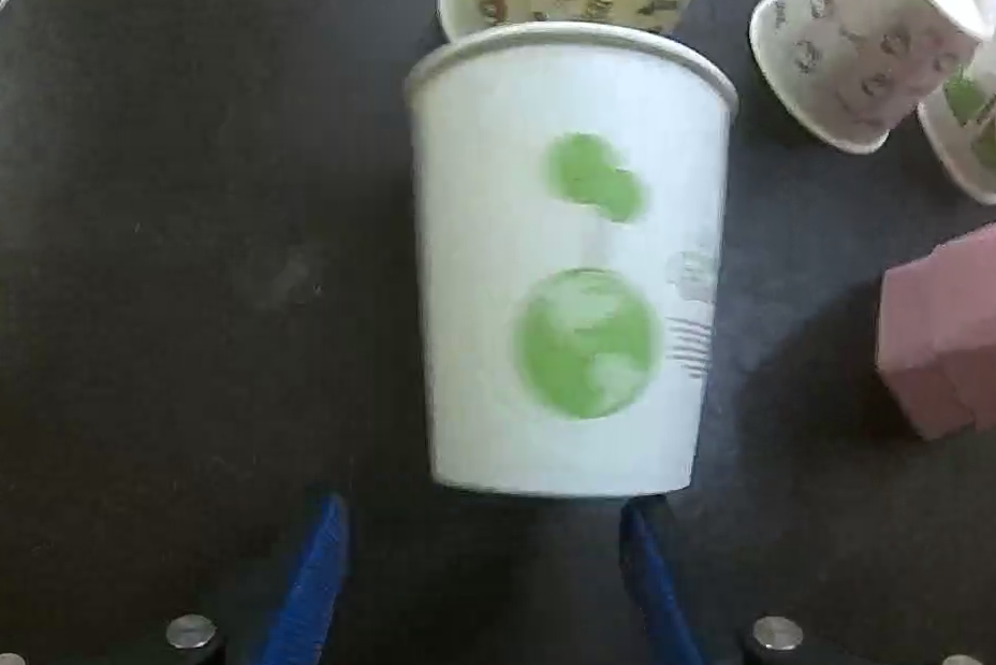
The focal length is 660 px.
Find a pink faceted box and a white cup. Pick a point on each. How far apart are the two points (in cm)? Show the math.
Pink faceted box: pixel (986, 314), depth ≈ 14.8 cm
White cup: pixel (569, 144), depth ≈ 9.9 cm
Offset in the image plane ≈ 13.3 cm
Depth offset = 14.8 − 9.9 = 4.9 cm
Straight-line distance = √(offset in the image plane² + depth offset²) = √(13.3² + 4.9²) = 14.2 cm
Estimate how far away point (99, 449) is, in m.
0.138
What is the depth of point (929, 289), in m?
0.176
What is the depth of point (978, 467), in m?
0.197
